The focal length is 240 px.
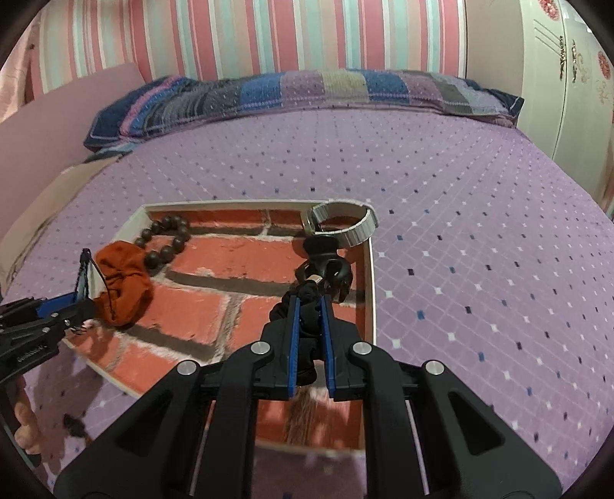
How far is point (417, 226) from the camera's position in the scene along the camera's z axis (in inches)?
10.73

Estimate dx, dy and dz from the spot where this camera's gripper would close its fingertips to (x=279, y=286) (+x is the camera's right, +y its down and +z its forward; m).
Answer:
(-0.026, 0.004, 0.093)

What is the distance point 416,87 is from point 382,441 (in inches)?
40.80

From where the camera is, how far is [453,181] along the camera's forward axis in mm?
347

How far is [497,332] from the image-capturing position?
157 mm

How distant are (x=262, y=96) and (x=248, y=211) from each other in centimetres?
69.9

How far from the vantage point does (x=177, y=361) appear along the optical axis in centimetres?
16.6

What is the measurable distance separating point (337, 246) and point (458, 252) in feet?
0.49

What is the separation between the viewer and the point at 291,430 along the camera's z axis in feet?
0.42

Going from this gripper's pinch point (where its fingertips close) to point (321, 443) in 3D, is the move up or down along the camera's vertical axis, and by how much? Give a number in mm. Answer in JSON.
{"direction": "down", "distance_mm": 98}

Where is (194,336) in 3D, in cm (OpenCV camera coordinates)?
(-10.1, 8.3, 18.5)

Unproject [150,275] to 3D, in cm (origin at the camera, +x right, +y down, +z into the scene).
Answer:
(-18.8, 3.8, 24.1)

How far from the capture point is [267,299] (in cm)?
21.2

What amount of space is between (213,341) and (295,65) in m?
1.51

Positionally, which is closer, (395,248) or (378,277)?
(378,277)

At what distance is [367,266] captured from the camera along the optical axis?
20.4 centimetres

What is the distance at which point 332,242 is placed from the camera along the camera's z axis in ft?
0.68

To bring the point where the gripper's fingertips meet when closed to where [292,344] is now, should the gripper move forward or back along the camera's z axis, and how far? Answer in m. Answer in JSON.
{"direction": "back", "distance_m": 0.052}

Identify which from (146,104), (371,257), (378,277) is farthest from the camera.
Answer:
(146,104)

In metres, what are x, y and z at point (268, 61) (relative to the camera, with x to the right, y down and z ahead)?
(-0.234, -1.117, 1.126)

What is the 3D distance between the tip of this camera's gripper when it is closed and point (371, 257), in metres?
0.09

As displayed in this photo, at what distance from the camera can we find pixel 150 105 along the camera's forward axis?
0.85m

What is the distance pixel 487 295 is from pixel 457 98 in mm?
978

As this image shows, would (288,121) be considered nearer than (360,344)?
No

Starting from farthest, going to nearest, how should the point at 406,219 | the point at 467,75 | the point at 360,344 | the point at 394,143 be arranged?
the point at 467,75
the point at 394,143
the point at 406,219
the point at 360,344

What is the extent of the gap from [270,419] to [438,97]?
1080mm
